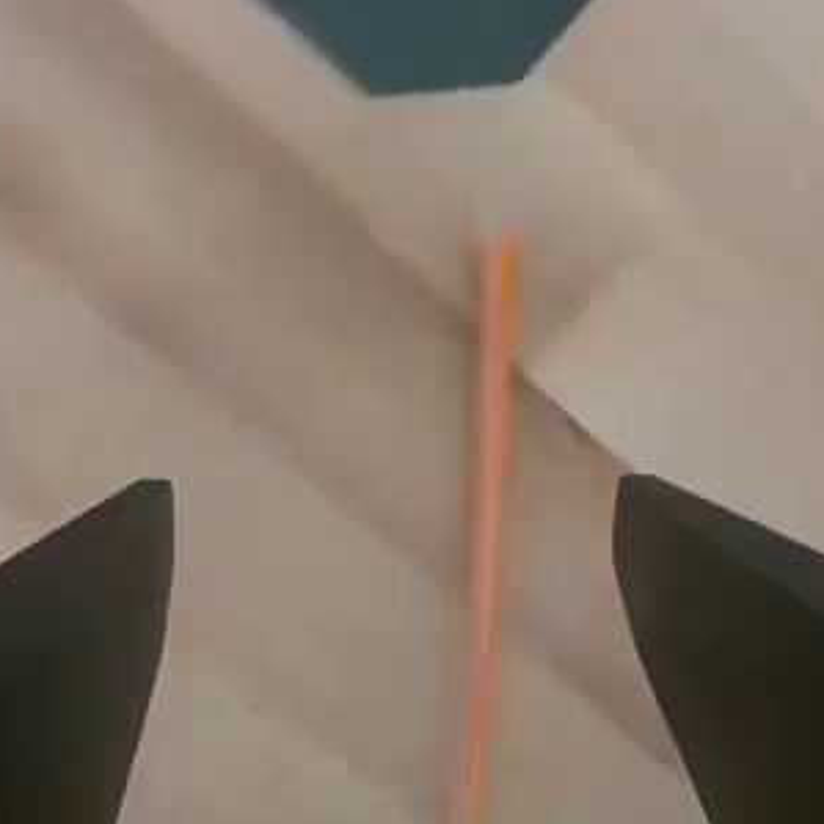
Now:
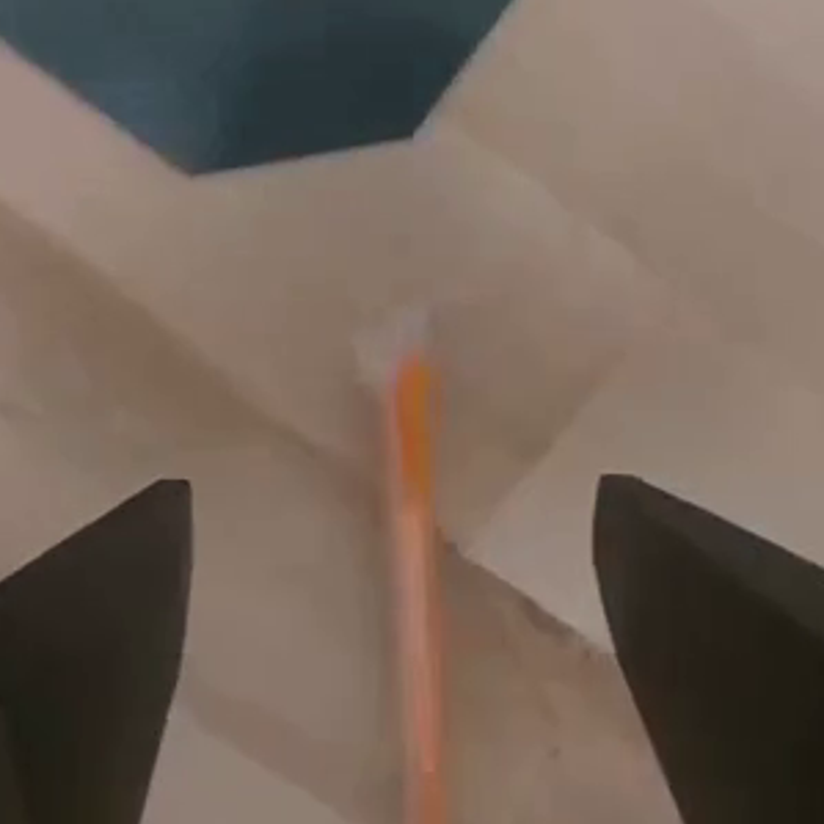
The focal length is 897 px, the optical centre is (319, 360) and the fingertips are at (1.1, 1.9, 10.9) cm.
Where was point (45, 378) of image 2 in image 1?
[254, 230]
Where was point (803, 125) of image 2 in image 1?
[780, 98]
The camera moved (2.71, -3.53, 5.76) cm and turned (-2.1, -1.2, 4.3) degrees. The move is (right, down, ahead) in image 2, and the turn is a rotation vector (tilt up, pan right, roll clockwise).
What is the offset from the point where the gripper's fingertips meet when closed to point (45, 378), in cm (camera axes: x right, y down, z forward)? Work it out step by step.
Match in image 1: (254, 230)
Lens distortion: small
With the camera's turn undone = (254, 230) rotated by (2.1, 1.2, -4.3) degrees = (262, 201)
Disparity in x = 262 − 45 = 217 px
Pixels from centre = 262 − 319 = -57 px
Depth = (focal length × move right − pixels from centre × move ahead) ÷ disparity = (897 × 2.71 − (-57) × 5.76) ÷ 217 = (2430.87 − (-328.32)) ÷ 217 = 2759.19 ÷ 217 = 12.7 cm
Right of the camera = (x − centre x) × depth ÷ focal length = (45 − 319) × 12.7 ÷ 897 = -3.9 cm
Down from the camera = (y − centre y) × depth ÷ focal length = (378 − 360) × 12.7 ÷ 897 = 0.3 cm
From the fingertips = (right, down, depth) − fingertips = (-3.9, 0.3, 12.7) − (1.1, 1.9, 10.9) = (-5.0, -1.6, 1.8) cm
Would the fingertips close on that exact spot? no
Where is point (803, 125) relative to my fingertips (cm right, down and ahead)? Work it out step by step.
Match in image 1: (780, 98)
Lens distortion: small
With the camera's turn undone = (780, 98) rotated by (2.1, 1.2, -4.3) degrees = (787, 23)
Disparity in y = 23 − 125 = -102 px
Pixels from centre = 23 − 360 = -337 px
Depth = (focal length × move down − pixels from centre × move ahead) ÷ disparity = (897 × (-3.53) − (-337) × 5.76) ÷ (-102) = (-3166.41 − (-1941.12)) ÷ (-102) = -1225.29 ÷ (-102) = 12.0 cm
Right of the camera = (x − centre x) × depth ÷ focal length = (803 − 319) × 12.0 ÷ 897 = 6.5 cm
Down from the camera = (y − centre y) × depth ÷ focal length = (125 − 360) × 12.0 ÷ 897 = -3.1 cm
From the fingertips = (right, down, depth) − fingertips = (6.5, -3.1, 12.0) − (1.1, 1.9, 10.9) = (5.4, -5.0, 1.1) cm
Would the fingertips close on that exact spot? no
